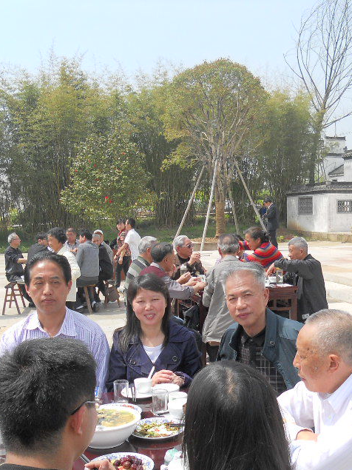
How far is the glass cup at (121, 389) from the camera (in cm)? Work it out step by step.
Edges: (120, 379), (120, 401)
True size: about 9.5 cm
Size in the image = 401 - 379 = 22 px
Focal length: about 590 px
Depth = focal length * true size / size in the image = 590 * 9.5 / 22 = 254.8 cm
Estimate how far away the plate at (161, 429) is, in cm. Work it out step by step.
Edges: (135, 428), (183, 428)
True size: about 17.3 cm
Size in the image = 183 - 135 = 48 px
Depth = focal length * true size / size in the image = 590 * 17.3 / 48 = 212.6 cm
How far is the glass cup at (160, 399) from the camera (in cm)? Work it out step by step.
Edges: (160, 387), (158, 415)
True size: about 11.2 cm
Size in the image = sqrt((160 - 158)^2 + (415 - 387)^2) = 28 px
Depth = focal length * true size / size in the image = 590 * 11.2 / 28 = 236.0 cm
